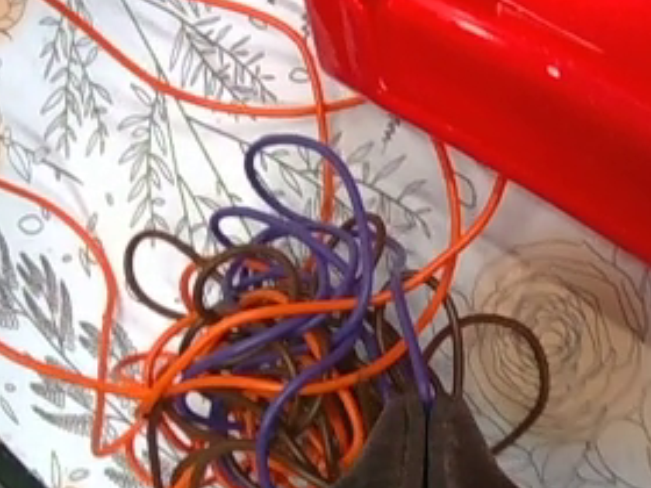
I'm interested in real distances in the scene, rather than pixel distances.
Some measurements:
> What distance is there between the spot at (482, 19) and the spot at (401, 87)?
Somewhere around 2.0 cm.
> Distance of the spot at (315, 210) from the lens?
Looks like 20.2 cm.
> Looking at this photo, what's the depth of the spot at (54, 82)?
That's 24.4 cm.
